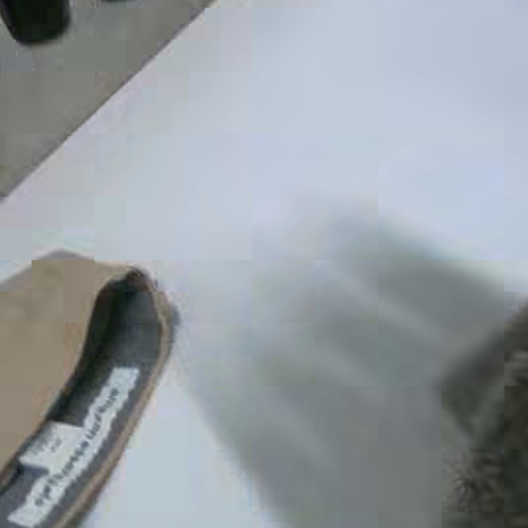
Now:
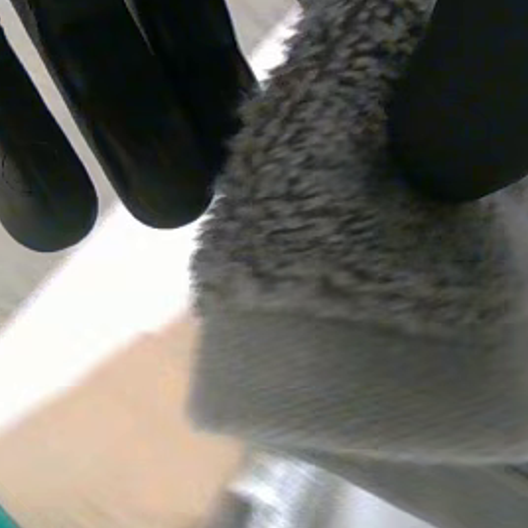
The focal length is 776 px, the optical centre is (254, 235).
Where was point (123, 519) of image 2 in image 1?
out of view
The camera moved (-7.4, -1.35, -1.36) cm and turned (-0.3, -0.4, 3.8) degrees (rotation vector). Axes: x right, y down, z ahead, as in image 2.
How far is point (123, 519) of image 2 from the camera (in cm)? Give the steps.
In image 1: out of view, so can't triangulate
Depth ≈ 30.7 cm
